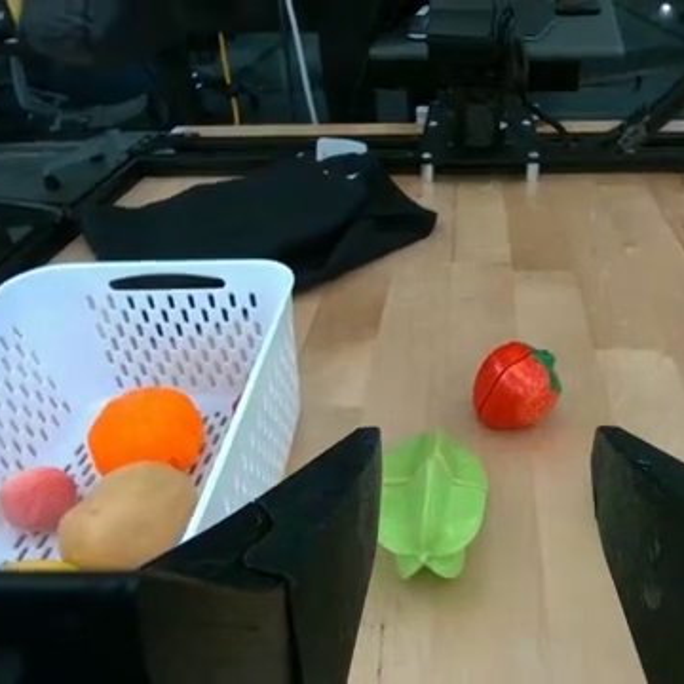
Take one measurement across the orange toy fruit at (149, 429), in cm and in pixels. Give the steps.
Real size: about 5.1 cm
Edge pixels: (89, 432), (201, 427)
Apparent size = sqrt((201 - 89)^2 + (432 - 427)^2) = 112 px
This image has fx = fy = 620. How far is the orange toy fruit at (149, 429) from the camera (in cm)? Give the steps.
Distance = focal length * real size / apparent size = 620 * 5.1 / 112 = 28.2 cm
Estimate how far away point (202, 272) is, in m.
0.319
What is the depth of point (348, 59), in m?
0.903
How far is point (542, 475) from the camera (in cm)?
31.0
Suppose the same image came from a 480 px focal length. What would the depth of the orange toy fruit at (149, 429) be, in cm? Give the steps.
Distance = focal length * real size / apparent size = 480 * 5.1 / 112 = 21.9 cm
